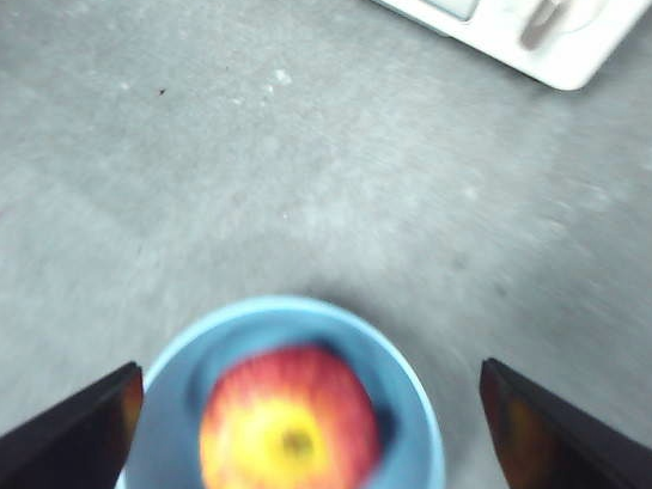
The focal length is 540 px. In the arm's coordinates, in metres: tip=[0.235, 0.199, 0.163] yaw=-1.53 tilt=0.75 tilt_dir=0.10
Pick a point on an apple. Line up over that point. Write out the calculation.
Apple: at (287, 446)
Spot straight below the gripper: (324, 408)
Gap right in the picture ≈ -0.014 m
Gap up in the picture ≈ -0.012 m
Picture right, in the arm's axes = (cos(yaw), sin(yaw)) = (cos(-1.53), sin(-1.53)) = (0.041, -0.999)
Picture up, in the arm's axes = (-sin(yaw), cos(yaw)) = (0.999, 0.041)
Move = gap right * picture right + gap up * picture up = -0.014 * (0.041, -0.999) + (-0.012) * (0.999, 0.041) = (-0.013, 0.013) m
Goal = tip + move = (0.235, 0.199) + (-0.013, 0.013) = (0.222, 0.212) m
Length of the move = sqrt((-0.013)^2 + 0.013^2) = 0.018 m
Already lined up (within 0.02 m)? 0.018 < 0.02, so yes
